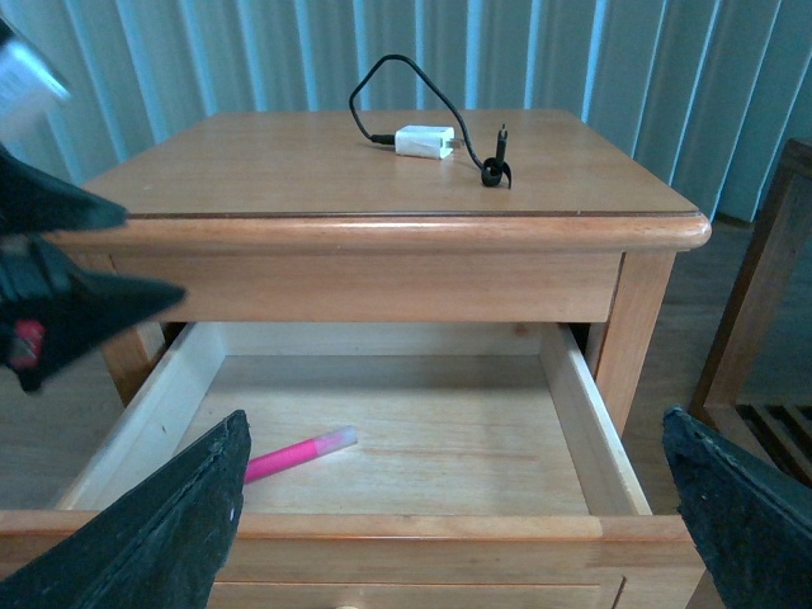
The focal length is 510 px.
width of the charger at (425, 141), in centimetres?
3.0
Which sits further from the lens, the pink marker at (298, 454) or the drawer at (382, 525)?
pink marker
How far does the charger at (425, 141) extend at its longest, in centimetres?
5.4
Checking: how far is the charger at (425, 141) from my camera right now, in centimetres?
46.1
Based on this photo, what's the distance between the pink marker at (298, 454) and the charger at (425, 141), in centimetres?
29.7
